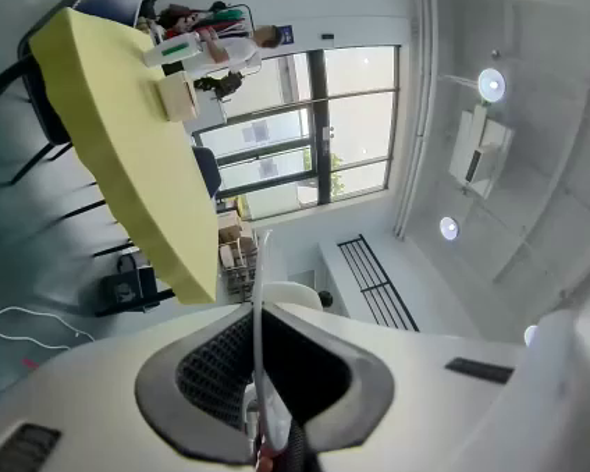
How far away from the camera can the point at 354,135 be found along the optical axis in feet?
14.384

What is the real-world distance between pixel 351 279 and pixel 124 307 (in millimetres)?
5157

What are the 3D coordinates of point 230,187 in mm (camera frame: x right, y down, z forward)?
(-1415, -1065, 4407)

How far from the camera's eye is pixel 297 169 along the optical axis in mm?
4577

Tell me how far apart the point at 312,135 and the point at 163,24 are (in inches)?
129.84

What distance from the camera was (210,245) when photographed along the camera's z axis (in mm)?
1102

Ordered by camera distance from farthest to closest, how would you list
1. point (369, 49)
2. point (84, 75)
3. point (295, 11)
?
point (369, 49), point (295, 11), point (84, 75)

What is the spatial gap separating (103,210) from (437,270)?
6847mm

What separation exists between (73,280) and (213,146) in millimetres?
3607

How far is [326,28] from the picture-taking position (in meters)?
2.513

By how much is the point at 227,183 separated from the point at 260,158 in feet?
3.033

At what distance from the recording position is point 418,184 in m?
4.912

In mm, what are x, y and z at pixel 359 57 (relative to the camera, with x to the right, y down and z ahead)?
(1411, -3336, 3221)

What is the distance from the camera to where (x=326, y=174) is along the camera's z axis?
4.858 meters

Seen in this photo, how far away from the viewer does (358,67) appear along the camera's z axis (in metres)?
3.357

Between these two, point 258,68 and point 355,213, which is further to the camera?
point 355,213

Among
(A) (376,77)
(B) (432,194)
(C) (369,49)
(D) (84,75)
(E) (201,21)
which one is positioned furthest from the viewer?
(B) (432,194)

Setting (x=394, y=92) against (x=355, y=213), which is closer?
(x=394, y=92)

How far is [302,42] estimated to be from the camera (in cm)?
260.2

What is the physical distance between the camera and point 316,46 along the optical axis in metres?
2.709

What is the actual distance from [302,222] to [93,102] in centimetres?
509.6

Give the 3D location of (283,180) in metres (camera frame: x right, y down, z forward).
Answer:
(-0.247, -1.249, 4.644)

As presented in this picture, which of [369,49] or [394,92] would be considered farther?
[394,92]
